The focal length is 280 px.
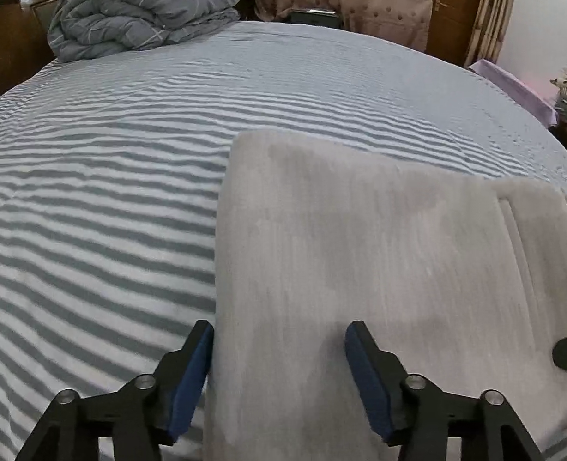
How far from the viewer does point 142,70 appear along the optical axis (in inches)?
17.83

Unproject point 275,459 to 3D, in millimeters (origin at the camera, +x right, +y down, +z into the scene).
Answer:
(-3, 85, 81)

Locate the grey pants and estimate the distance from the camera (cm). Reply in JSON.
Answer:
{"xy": [369, 272], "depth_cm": 13.5}

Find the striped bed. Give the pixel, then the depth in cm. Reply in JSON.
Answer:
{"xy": [60, 197], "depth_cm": 20.6}

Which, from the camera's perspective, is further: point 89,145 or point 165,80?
point 165,80

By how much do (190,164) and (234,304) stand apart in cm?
16.7

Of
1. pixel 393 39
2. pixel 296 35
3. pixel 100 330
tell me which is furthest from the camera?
pixel 393 39

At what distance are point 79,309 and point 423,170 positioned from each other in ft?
0.820

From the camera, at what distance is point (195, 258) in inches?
6.91

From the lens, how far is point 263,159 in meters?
0.174

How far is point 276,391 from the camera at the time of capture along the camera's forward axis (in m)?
0.098

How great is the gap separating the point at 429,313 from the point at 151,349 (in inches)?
5.79

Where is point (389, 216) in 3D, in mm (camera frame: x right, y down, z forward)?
(61, -9, 156)

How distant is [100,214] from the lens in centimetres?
19.7

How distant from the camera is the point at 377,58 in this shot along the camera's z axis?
0.673 meters

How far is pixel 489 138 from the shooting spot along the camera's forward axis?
1.332 feet

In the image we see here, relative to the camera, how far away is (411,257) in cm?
14.3

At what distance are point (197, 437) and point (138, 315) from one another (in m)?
0.077
